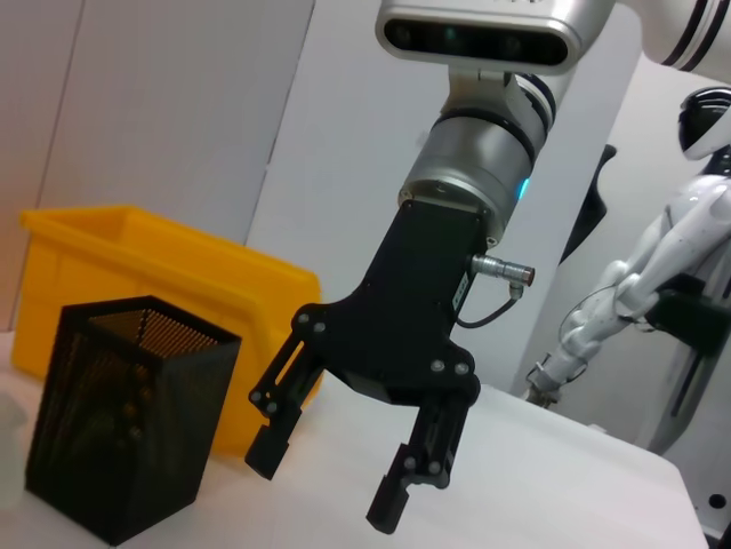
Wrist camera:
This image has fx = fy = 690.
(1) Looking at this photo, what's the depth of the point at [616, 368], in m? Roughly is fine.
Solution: 2.57 m
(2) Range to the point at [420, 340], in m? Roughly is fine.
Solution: 0.31 m
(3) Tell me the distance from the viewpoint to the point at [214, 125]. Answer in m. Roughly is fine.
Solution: 0.77 m
